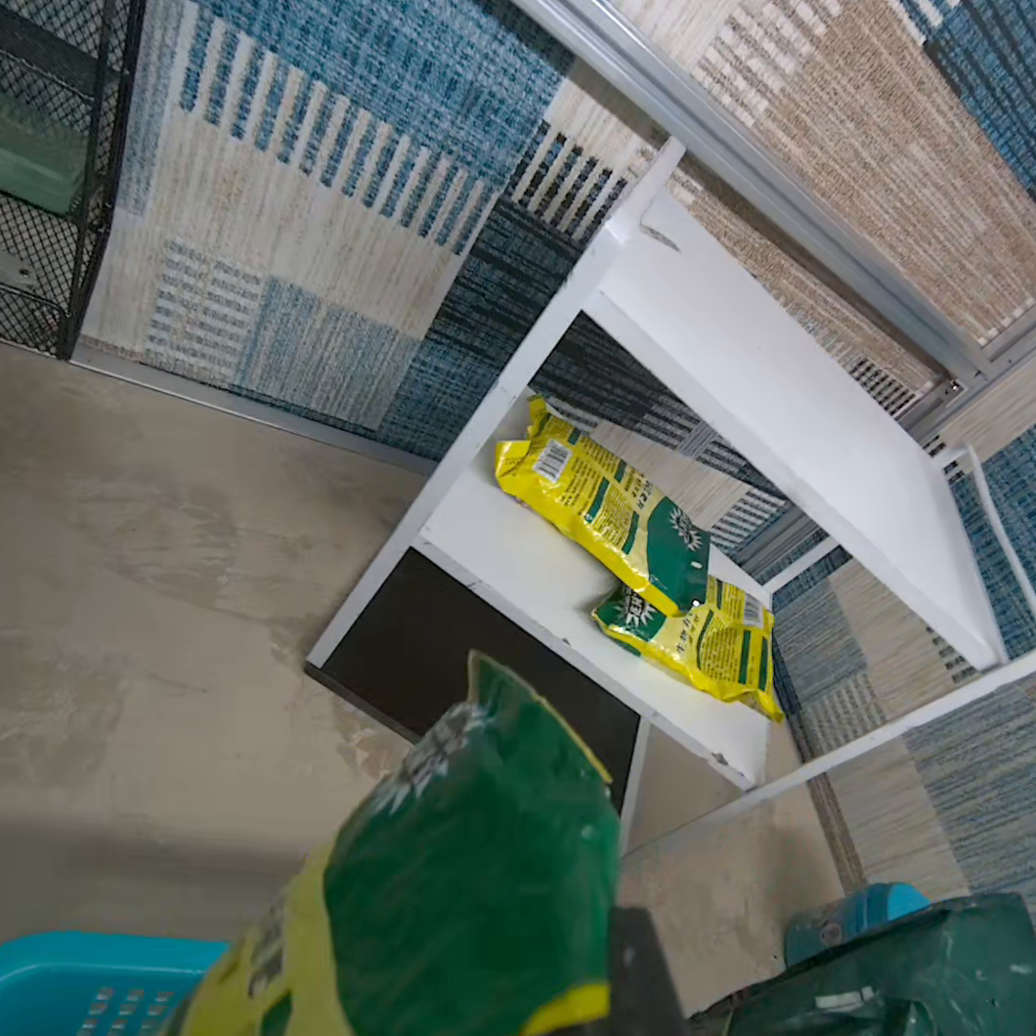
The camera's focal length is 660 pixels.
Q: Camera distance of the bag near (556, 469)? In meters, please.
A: Somewhere near 0.429 m.
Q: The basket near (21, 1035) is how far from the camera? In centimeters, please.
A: Somewhere near 26.3 cm.
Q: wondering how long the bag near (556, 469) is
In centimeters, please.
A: Looks like 16.1 cm.
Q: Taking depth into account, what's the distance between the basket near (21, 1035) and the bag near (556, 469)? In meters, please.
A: Roughly 0.352 m.
